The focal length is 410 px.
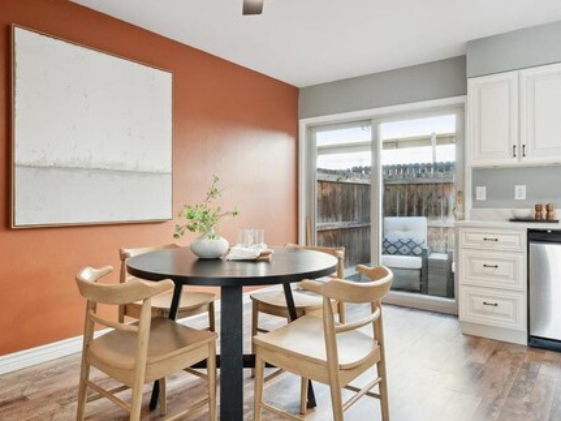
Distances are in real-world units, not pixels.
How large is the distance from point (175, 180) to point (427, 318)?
9.04 feet

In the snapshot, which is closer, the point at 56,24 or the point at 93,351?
the point at 93,351

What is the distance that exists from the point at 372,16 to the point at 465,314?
2597 millimetres

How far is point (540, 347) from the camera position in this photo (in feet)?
11.1

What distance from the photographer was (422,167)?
180 inches

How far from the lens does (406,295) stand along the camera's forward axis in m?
4.63

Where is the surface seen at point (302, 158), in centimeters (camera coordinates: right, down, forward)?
(27, -68, 535)

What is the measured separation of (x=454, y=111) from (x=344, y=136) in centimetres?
129

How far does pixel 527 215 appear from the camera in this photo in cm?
375

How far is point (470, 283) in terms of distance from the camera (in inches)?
143

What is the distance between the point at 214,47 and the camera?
12.8ft

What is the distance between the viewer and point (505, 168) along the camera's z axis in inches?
155

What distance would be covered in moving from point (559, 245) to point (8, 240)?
394 centimetres

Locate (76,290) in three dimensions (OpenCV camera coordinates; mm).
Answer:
(-1535, 592, 3018)

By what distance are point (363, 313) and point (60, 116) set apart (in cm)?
327

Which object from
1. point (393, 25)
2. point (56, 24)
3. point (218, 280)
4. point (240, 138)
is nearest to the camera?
point (218, 280)

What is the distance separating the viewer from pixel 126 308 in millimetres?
2401

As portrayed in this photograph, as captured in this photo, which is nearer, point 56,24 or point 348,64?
point 56,24

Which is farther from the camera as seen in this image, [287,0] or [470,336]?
[470,336]

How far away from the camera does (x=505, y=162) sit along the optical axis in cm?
370

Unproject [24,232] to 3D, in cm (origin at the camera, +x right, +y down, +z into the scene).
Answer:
(-175, 15, 270)

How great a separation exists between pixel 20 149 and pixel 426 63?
389 cm

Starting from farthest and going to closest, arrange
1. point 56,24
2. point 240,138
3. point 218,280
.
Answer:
point 240,138, point 56,24, point 218,280
